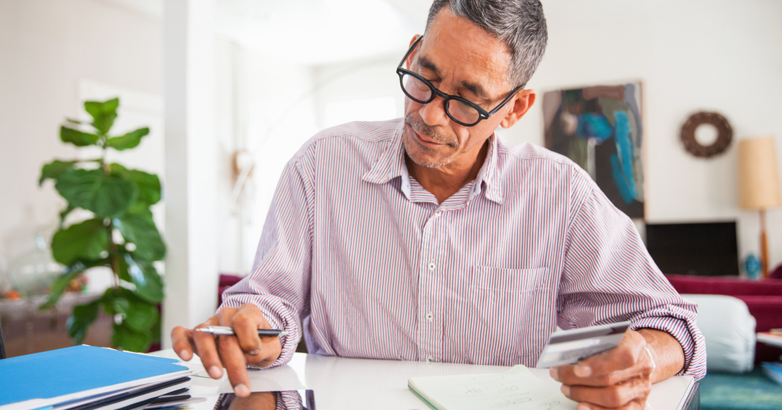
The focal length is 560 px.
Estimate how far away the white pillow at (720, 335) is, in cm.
170.8
